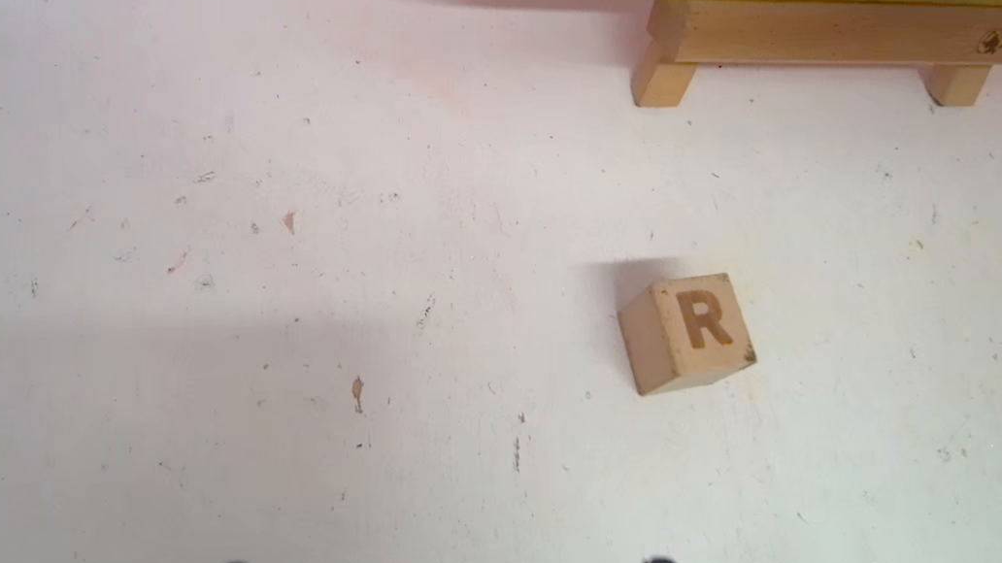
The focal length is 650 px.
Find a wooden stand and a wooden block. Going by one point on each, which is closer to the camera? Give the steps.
Wooden stand: at (957, 40), depth ≈ 25.0 cm
Wooden block: at (685, 327), depth ≈ 20.8 cm
Depths: 20.8 < 25.0
Closer to the camera: wooden block
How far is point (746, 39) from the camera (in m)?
0.23
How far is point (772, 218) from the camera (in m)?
0.27
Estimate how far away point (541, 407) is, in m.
0.22
